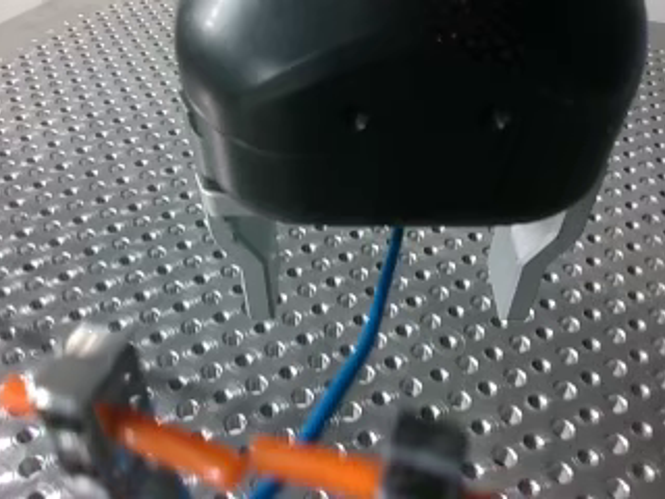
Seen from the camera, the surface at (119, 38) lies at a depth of 52.7 cm.
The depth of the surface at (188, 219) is 34.1 cm.
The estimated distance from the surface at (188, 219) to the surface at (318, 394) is 13.6 cm.
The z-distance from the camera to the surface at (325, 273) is 31.1 cm.
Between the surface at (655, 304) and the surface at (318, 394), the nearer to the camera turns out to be the surface at (318, 394).
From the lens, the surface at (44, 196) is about 35.5 cm away.
